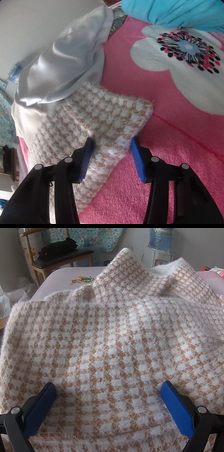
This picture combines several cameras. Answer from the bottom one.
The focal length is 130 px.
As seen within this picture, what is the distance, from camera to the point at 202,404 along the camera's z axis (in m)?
0.084

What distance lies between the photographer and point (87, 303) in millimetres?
173

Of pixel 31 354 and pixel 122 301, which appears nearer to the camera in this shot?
pixel 31 354

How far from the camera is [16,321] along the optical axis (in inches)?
5.37

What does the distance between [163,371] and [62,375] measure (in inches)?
3.77

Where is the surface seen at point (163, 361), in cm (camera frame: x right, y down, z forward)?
(5.0, 2.0, 11.8)

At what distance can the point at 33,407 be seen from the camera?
0.066 meters

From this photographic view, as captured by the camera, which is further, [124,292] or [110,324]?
[124,292]

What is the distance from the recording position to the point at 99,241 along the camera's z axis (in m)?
1.114

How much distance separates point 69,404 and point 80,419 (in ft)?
0.057

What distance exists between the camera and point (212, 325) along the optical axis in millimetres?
150

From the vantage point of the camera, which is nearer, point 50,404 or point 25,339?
point 50,404

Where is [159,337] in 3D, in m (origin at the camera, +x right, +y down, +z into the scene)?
(0.050, -0.003, 0.132)

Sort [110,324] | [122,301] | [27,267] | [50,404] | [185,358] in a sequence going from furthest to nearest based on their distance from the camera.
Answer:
[27,267] → [122,301] → [110,324] → [185,358] → [50,404]

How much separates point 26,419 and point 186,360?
0.141m

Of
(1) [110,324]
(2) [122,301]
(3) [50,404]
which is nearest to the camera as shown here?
(3) [50,404]

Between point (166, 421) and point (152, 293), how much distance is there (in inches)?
7.26

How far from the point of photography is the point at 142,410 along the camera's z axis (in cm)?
9.1

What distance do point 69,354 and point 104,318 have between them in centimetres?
6.3

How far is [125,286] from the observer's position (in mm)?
201

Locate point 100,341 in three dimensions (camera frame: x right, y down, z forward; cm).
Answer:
(-1.2, 0.2, 13.7)

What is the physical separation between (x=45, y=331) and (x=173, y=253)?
179.5 cm

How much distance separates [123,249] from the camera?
0.222 m
